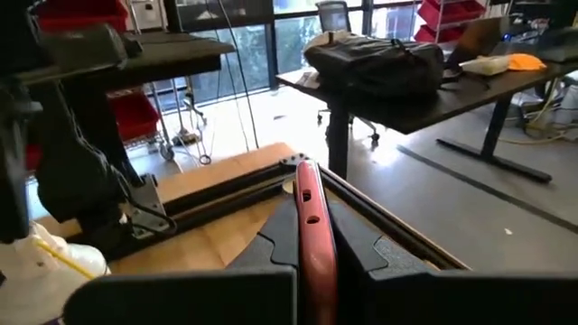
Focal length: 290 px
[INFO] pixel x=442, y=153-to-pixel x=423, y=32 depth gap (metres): 1.61
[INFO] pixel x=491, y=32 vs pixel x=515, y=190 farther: pixel x=515, y=190
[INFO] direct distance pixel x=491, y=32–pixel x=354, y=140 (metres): 1.27
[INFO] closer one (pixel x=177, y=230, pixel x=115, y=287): pixel x=115, y=287
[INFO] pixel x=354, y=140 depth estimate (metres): 2.49
